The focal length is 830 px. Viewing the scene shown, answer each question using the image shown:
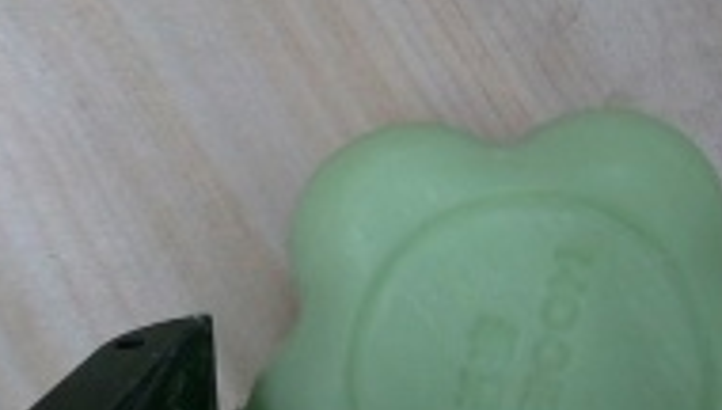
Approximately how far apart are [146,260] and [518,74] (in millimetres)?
62

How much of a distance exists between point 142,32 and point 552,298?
77 mm

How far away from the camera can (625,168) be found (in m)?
0.091

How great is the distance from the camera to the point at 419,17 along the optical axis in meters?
0.127

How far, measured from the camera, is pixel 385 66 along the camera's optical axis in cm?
12.7

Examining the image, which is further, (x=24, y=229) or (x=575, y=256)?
(x=24, y=229)

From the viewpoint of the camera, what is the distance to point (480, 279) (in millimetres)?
88

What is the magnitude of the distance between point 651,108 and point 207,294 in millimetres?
72

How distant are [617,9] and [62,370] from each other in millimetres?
99

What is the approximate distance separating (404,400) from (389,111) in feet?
0.171

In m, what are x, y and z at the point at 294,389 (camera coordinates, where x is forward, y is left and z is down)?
(0.092, 0.007, 0.021)

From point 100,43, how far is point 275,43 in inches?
1.02

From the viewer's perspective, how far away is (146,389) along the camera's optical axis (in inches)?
3.03

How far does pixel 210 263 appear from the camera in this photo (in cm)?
12.6

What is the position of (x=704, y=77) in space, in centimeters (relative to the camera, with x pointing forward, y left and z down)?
(12.2, -5.2, -1.9)

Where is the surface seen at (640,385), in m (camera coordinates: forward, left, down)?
(0.085, -0.030, 0.019)

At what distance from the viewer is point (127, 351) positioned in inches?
3.31

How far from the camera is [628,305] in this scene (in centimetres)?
8.7

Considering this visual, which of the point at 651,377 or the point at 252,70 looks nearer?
the point at 651,377

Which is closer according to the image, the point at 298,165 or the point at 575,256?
the point at 575,256

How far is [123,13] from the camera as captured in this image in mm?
131
